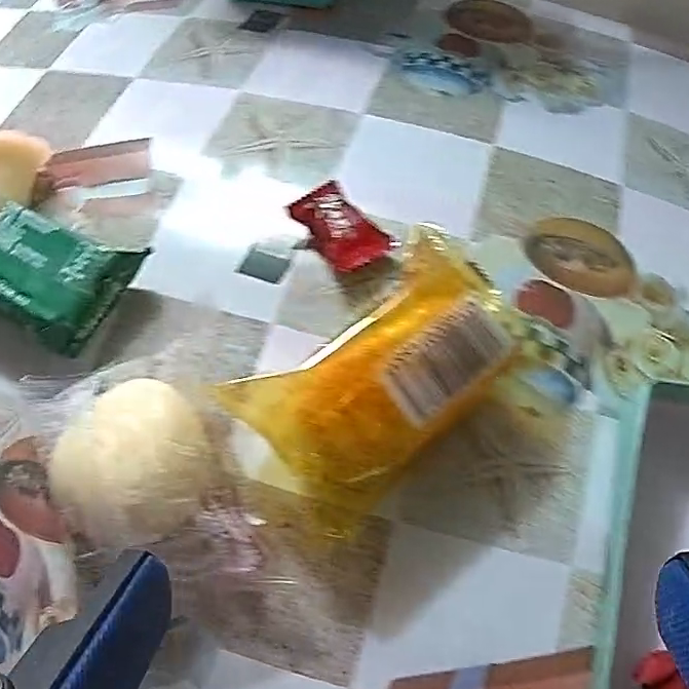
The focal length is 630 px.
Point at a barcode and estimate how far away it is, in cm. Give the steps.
Pixel: (452, 359)
Edges: (422, 334), (467, 387)
Apparent size = sqrt((467 - 422)^2 + (387 - 334)^2) = 70 px
Real size ≈ 2.3 cm
Depth = focal length * real size / apparent size = 630 * 2.3 / 70 = 20.7 cm
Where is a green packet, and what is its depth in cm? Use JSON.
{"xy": [52, 273], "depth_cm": 21.7}
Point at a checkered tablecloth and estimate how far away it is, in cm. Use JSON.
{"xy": [370, 170], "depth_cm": 27.8}
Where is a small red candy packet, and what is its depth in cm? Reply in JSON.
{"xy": [336, 229], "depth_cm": 24.5}
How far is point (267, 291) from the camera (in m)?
0.249
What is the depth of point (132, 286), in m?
0.245
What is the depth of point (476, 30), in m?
0.329
